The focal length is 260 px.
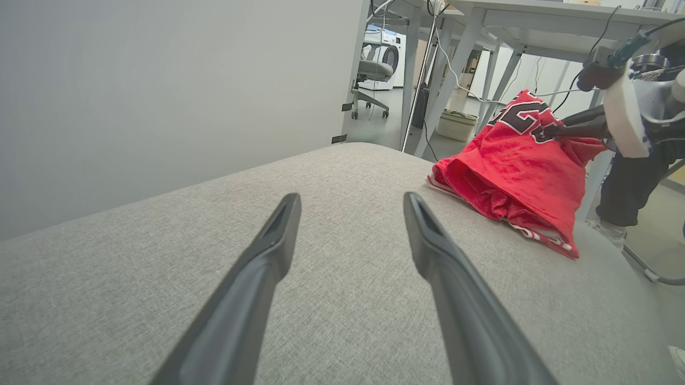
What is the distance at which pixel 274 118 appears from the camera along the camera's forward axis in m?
0.578

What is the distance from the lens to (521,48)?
1.245 meters

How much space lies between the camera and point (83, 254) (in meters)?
0.182

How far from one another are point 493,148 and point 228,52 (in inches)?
17.89

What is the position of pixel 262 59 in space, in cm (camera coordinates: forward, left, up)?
(50.1, 15.5, 23.8)

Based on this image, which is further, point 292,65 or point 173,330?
point 292,65

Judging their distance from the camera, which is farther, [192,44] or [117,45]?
[192,44]

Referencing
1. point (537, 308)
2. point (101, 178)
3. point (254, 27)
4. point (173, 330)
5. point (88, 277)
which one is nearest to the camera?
point (173, 330)

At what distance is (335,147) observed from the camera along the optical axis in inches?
20.36

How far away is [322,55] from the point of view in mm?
600

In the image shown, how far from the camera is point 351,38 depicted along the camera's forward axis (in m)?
0.644

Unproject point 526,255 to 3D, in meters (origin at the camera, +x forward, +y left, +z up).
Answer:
(0.270, -0.193, -0.078)

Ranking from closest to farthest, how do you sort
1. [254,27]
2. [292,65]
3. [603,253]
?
[603,253] → [254,27] → [292,65]

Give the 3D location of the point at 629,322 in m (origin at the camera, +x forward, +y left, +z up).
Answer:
(0.218, -0.259, -0.128)

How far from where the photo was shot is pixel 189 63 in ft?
1.359

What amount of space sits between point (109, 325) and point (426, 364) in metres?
0.181

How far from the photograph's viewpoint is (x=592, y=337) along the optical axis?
193mm

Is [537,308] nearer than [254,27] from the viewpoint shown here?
Yes

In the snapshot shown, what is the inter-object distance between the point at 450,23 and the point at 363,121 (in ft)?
4.326

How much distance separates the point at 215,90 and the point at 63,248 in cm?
35.1

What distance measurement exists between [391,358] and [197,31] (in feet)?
1.631

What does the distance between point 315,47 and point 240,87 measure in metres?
0.197

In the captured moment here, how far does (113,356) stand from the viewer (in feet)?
0.405
